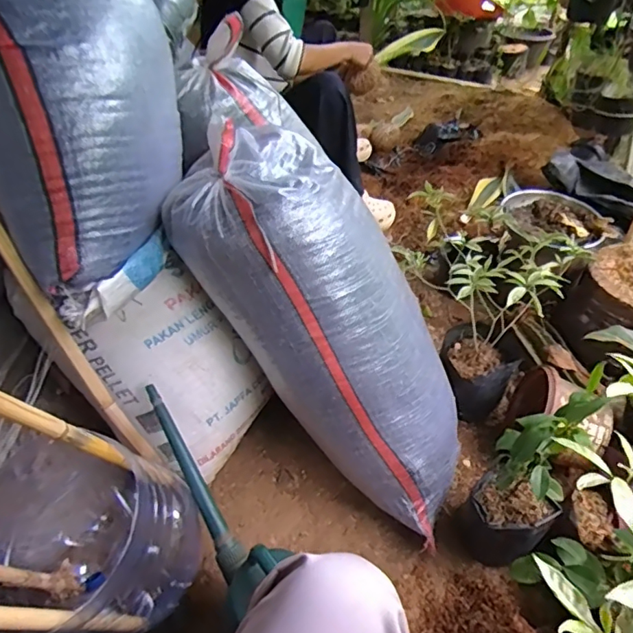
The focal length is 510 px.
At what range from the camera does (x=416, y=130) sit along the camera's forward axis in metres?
2.224

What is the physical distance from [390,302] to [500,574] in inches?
19.38

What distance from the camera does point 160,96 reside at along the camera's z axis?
0.827m

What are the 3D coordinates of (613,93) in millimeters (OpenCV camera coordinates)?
(948, -714, 1640)

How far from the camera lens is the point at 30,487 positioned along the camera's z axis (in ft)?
2.682

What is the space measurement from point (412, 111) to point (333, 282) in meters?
1.909

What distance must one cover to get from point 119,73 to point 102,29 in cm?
5.5

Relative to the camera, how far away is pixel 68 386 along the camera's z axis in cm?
109.0

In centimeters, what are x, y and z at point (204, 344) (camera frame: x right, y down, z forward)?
(-19.1, 4.8, 87.4)

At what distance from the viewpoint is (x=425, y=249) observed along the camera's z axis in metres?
1.525

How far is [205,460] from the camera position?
0.897m

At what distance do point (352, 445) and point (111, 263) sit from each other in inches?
17.93

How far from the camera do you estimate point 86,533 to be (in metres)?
0.848

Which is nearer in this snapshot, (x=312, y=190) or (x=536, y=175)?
(x=312, y=190)

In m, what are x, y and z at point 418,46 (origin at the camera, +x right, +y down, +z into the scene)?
(0.347, -0.919, 1.747)

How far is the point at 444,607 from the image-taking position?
0.811 meters

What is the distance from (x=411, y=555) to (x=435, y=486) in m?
0.132

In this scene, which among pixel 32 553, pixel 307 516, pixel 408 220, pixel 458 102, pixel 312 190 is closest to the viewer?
pixel 312 190

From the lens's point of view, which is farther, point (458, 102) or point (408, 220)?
point (458, 102)

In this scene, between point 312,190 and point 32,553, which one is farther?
point 32,553

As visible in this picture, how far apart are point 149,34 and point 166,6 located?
1.015 m

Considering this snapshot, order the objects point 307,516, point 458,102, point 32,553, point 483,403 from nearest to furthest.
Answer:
point 32,553, point 307,516, point 483,403, point 458,102

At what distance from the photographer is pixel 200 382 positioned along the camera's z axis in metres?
0.874
